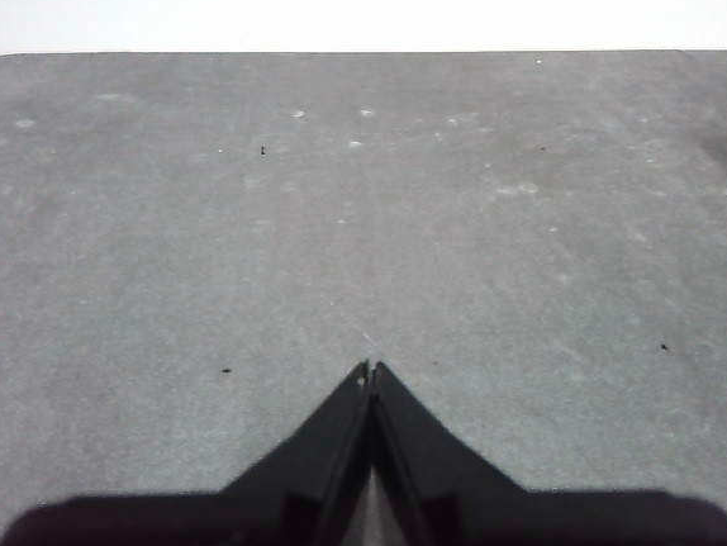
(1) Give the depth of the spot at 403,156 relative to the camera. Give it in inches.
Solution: Close to 18.5 in.
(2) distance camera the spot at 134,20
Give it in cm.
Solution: Depth: 66.7 cm.
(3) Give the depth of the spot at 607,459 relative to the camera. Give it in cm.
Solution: The camera is 23.8 cm from the spot at 607,459.
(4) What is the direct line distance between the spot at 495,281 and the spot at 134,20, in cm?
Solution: About 56.2 cm apart.
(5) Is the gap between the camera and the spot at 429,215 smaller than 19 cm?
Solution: Nope
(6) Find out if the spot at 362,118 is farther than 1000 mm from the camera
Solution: Nope
